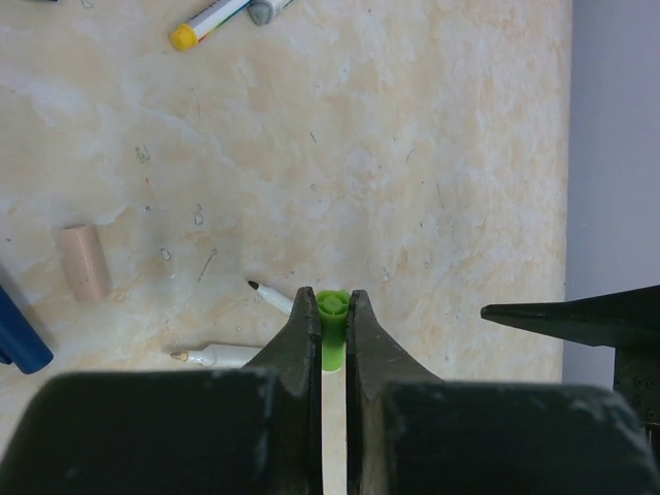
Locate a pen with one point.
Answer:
[332, 354]

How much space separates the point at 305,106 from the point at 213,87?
0.061 metres

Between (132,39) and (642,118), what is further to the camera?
(642,118)

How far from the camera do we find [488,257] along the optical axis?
1.420 ft

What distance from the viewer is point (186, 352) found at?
19.5 centimetres

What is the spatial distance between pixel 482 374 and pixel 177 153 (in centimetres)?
38.3

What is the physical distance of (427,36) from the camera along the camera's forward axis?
336 millimetres

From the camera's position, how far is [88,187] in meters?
0.167

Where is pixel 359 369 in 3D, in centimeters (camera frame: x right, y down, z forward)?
(0.5, 2.3, 7.7)

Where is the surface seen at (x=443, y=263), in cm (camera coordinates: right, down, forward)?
(9.9, 1.4, 36.9)

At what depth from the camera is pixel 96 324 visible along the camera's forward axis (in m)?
0.172

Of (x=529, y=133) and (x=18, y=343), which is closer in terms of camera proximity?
(x=18, y=343)

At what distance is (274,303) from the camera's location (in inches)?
9.06

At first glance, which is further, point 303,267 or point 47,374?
point 303,267

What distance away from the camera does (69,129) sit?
0.162 m

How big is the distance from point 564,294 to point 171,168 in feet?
2.066

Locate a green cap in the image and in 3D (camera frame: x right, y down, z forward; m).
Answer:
(331, 312), at (-0.001, 0.019, 0.119)

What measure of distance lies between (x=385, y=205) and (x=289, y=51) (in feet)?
0.417

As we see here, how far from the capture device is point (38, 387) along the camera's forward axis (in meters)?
0.158

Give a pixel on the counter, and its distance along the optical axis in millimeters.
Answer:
[413,155], 328 millimeters
